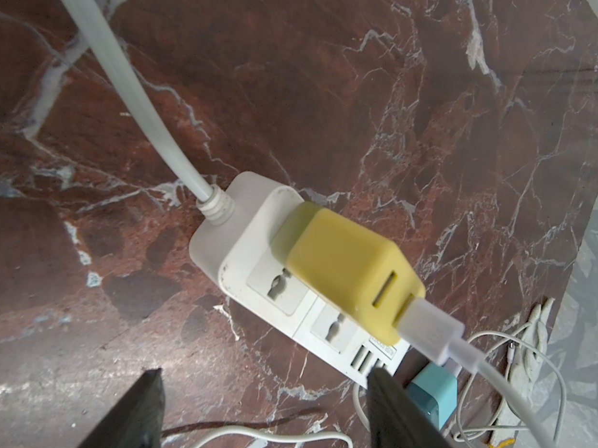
Q1. Is the spot at pixel (453, 209) farther from the camera than the spot at pixel (67, 139), or is it the other way around?
A1. The spot at pixel (453, 209) is deeper.

Q2. From this vantage point, how far off is the yellow charger at (350, 274) (centimetres)?
A2. The yellow charger at (350, 274) sits about 10.5 centimetres away.

Q3. Between the spot at pixel (21, 93) and the spot at pixel (197, 129), which is further from where the shot was taken?
A3. The more distant is the spot at pixel (197, 129).

Q4. Give the 3D distance separating the spot at pixel (67, 139) and the spot at pixel (453, 209). (in centimetres)
A4. They're about 27.6 centimetres apart.

Q5. Distance of the spot at pixel (421, 427) from the lens (centimetres)?
A5. Depth: 7.6 centimetres.

Q6. Is the spot at pixel (172, 195) in front of the spot at pixel (297, 62), as seen from the camera? (yes/no)
A6. Yes.

